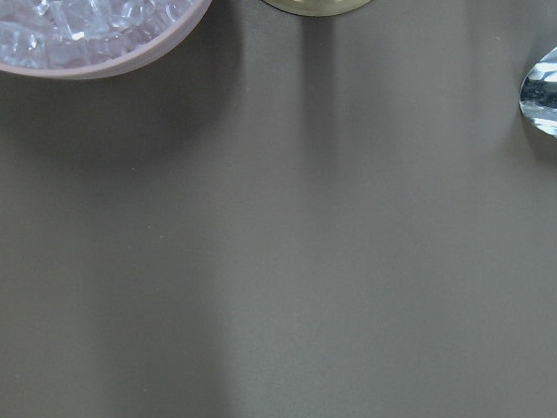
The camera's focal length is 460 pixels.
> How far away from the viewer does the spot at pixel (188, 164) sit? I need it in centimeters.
34.4 centimetres.
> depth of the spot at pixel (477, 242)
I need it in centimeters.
35.3 centimetres.
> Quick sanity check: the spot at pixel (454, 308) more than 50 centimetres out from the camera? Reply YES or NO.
NO.
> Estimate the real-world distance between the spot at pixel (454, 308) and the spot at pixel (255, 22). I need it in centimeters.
26.7 centimetres.
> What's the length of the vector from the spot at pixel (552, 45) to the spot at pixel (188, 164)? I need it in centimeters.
29.8 centimetres.
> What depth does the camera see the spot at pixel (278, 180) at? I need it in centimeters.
34.7 centimetres.
